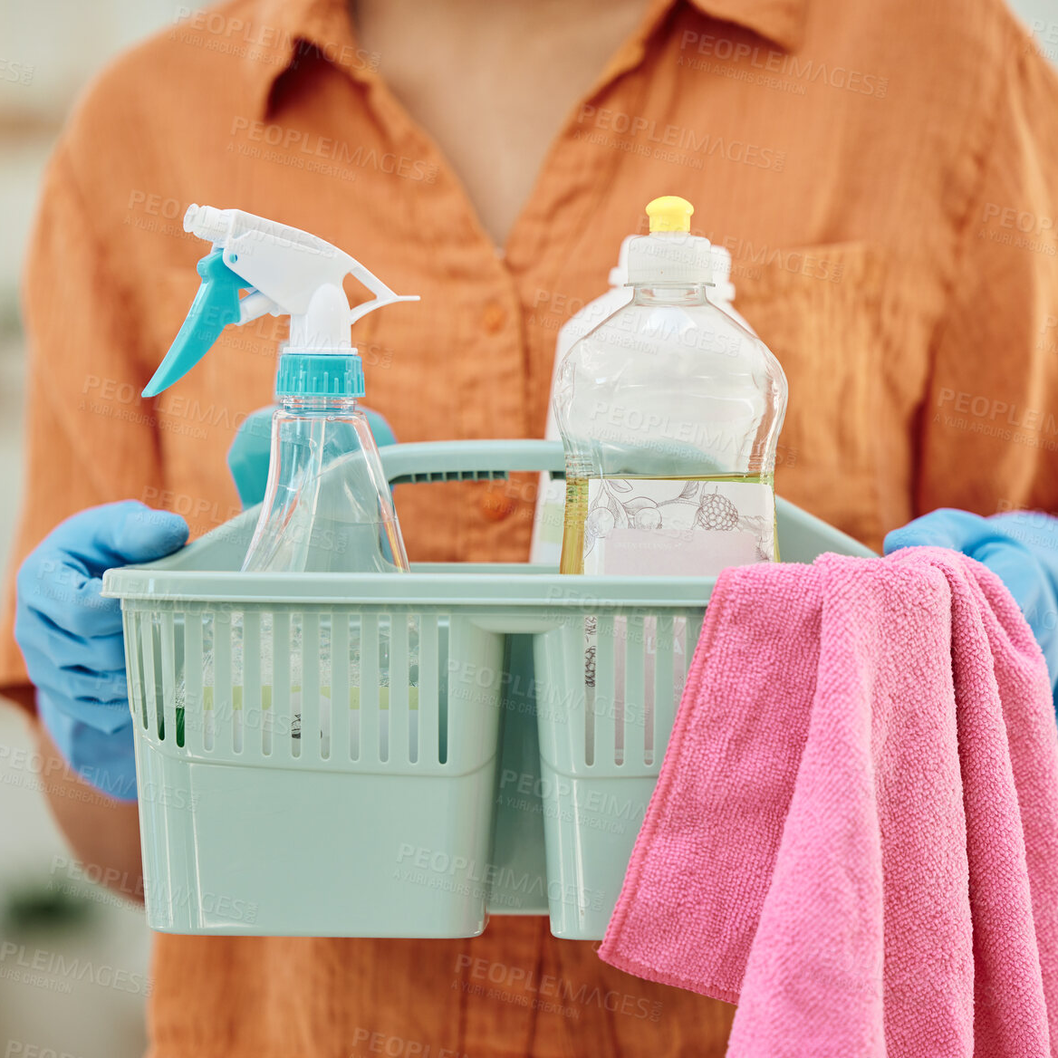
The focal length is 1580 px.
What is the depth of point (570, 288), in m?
0.835
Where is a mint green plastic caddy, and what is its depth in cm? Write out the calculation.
Pixel: (403, 732)
Endpoints: (142, 774), (868, 552)
Size in pixels = √((868 − 142)² + (774 − 552)²) = 759 px
Real size ≈ 27.3 cm
Distance from the camera = focal length × real size / size in pixels = 1580 × 27.3 / 759 = 56.8 cm
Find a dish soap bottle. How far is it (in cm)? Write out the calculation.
Pixel: (668, 422)
Endpoints: (665, 573), (674, 196)
Size in pixels = √((674 − 665)² + (573 − 196)²) = 377 px
Real size ≈ 15.6 cm
Distance from the camera = focal length × real size / size in pixels = 1580 × 15.6 / 377 = 65.4 cm
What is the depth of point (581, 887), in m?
0.573
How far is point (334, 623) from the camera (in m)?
0.557
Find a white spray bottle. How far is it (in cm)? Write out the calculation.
Pixel: (310, 390)
Endpoints: (248, 214), (350, 571)
Size in pixels = √((350 − 248)² + (571 − 214)²) = 371 px
Real size ≈ 14.6 cm
Distance from the camera = focal length × real size / size in pixels = 1580 × 14.6 / 371 = 62.2 cm
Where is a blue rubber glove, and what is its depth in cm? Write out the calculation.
Pixel: (88, 634)
Endpoints: (79, 774), (94, 507)
Size in pixels = √((94 − 79)² + (774 − 507)²) = 267 px
Real size ≈ 11.6 cm
Distance from the camera = focal length × real size / size in pixels = 1580 × 11.6 / 267 = 68.6 cm
